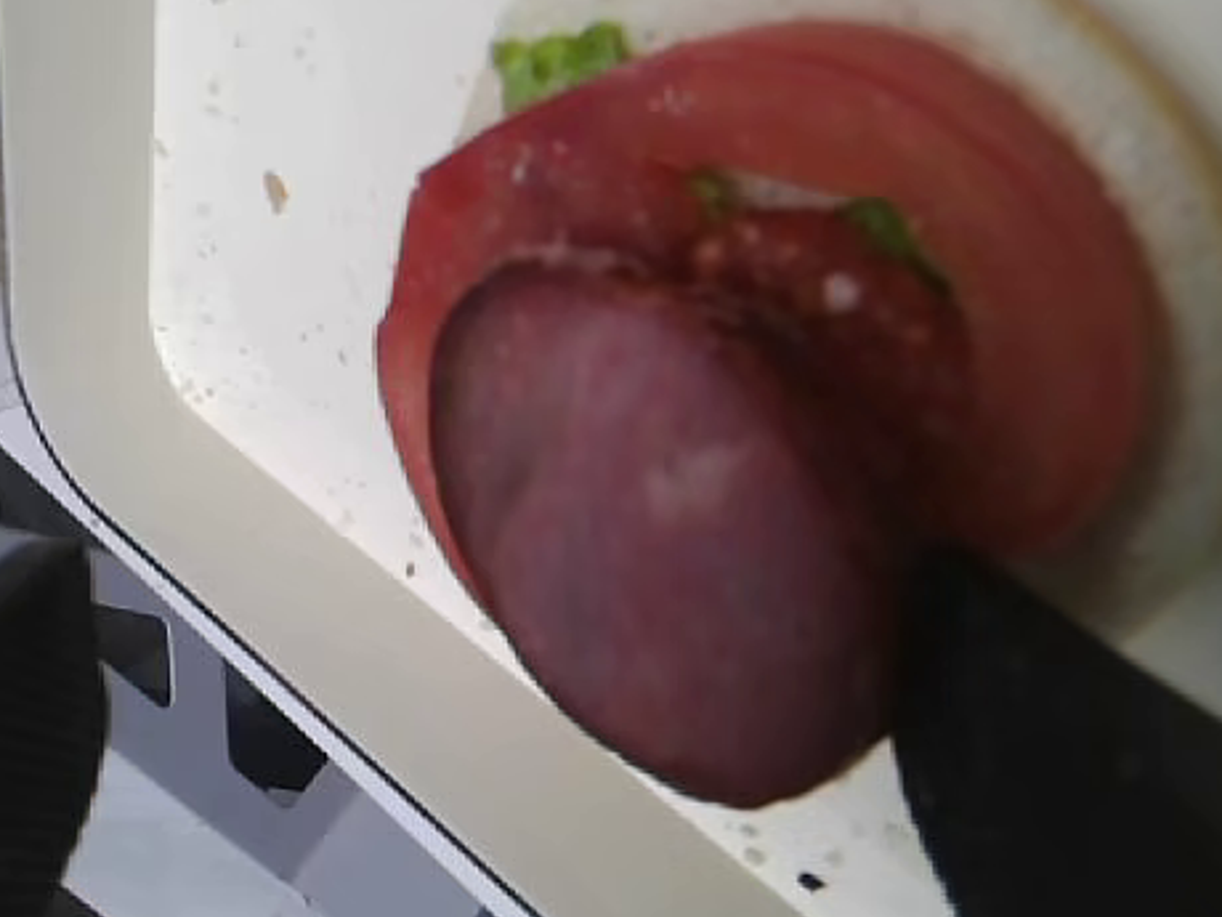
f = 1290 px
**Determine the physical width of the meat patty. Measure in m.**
0.056 m

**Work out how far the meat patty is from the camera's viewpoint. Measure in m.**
0.117 m

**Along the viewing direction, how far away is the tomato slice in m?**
0.109 m

